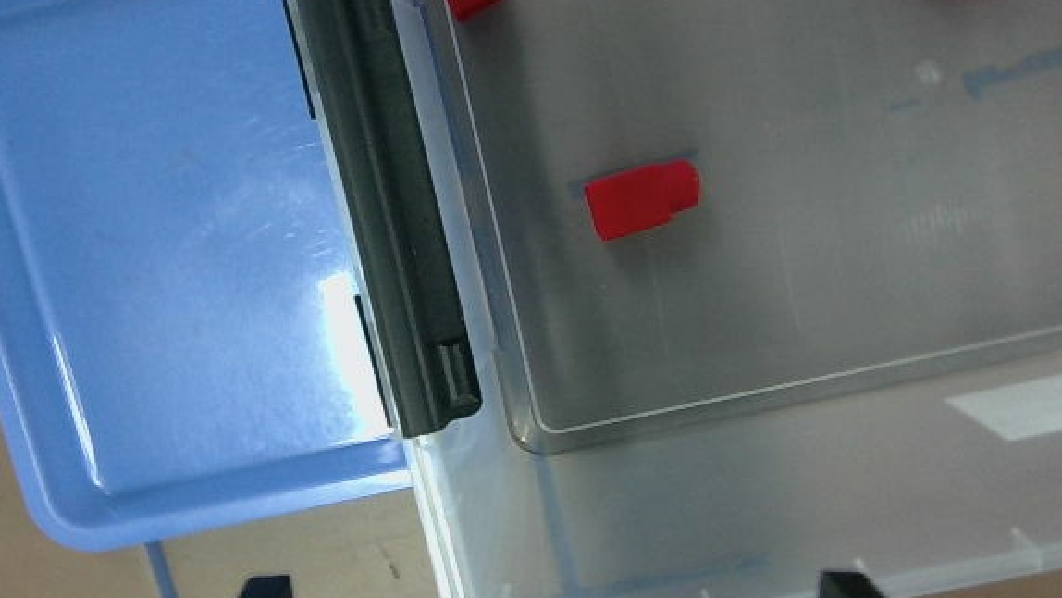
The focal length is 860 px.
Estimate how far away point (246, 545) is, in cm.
51.5
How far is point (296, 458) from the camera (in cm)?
50.7
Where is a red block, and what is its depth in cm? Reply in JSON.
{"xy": [635, 200], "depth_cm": 44.4}
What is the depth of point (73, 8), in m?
0.475
